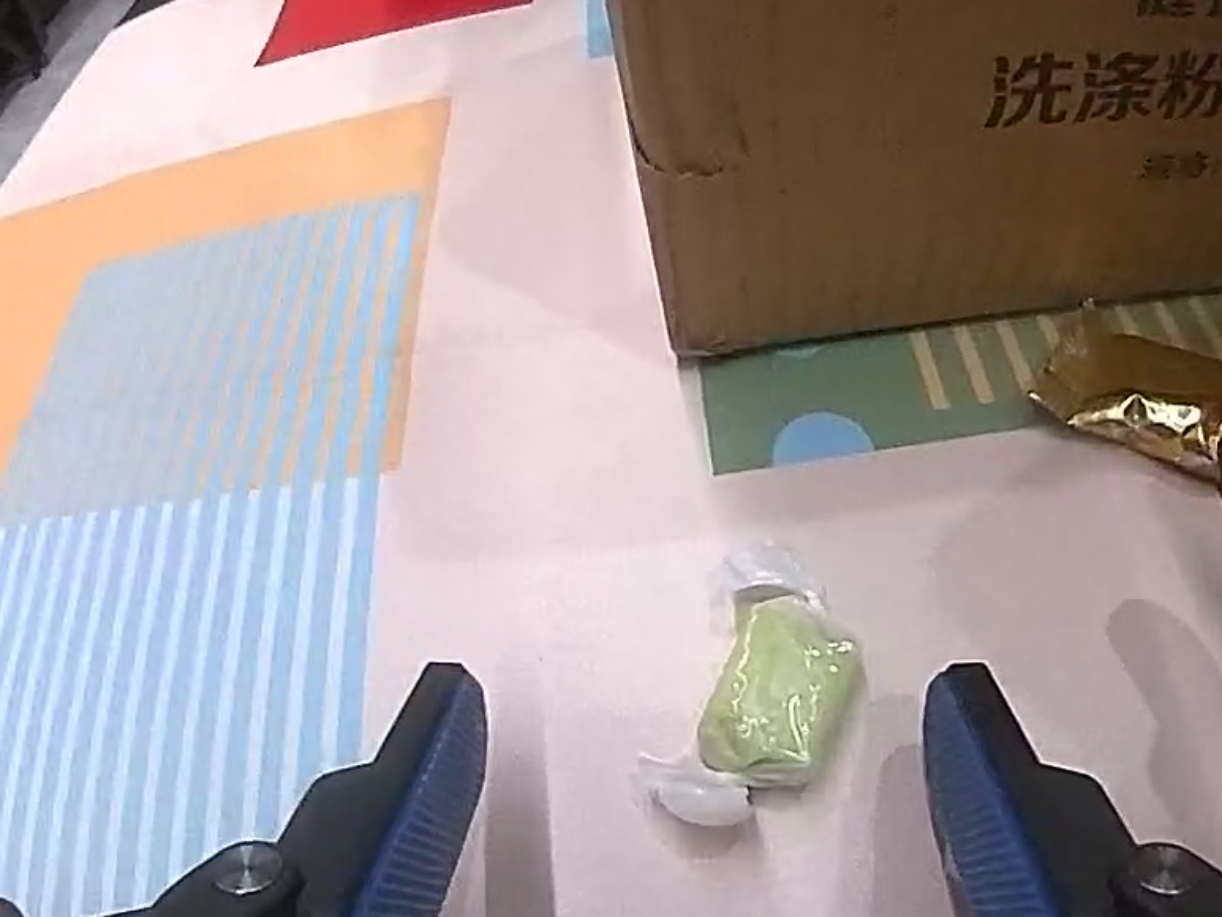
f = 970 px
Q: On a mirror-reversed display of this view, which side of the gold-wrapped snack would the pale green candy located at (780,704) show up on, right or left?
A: right
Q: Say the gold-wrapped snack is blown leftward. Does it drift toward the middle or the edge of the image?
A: the middle
